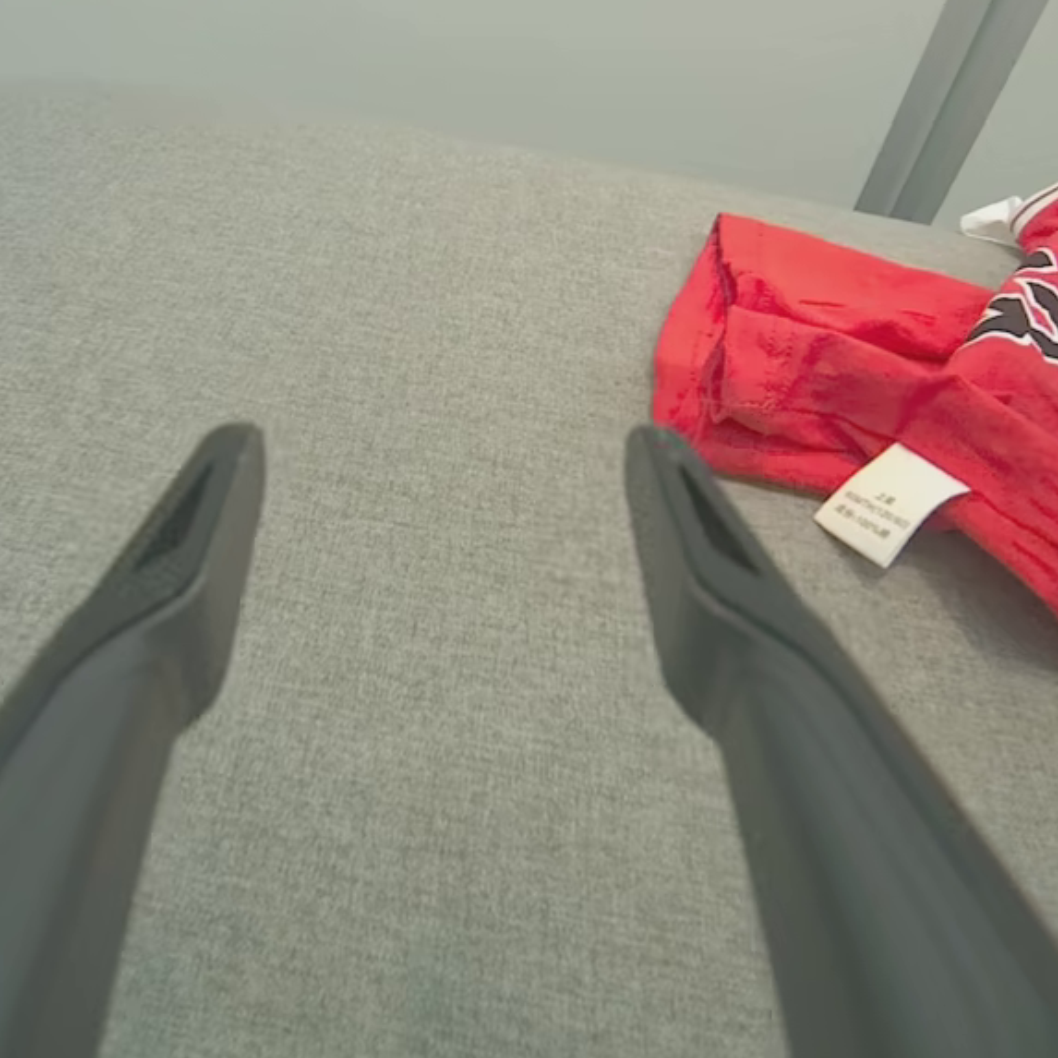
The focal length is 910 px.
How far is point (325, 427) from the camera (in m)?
0.25
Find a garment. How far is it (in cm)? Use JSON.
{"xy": [881, 353], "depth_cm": 25.3}
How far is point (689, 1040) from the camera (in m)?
0.15
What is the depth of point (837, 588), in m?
0.23
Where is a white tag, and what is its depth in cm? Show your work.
Pixel: (872, 514)
Edge pixels: (847, 544), (929, 461)
Span in the image = sqrt((929 - 847)^2 + (544 - 461)^2) = 117 px
Actual span ≈ 3.2 cm
Depth = focal length * actual span / span in the image = 910 * 3.2 / 117 = 24.9 cm
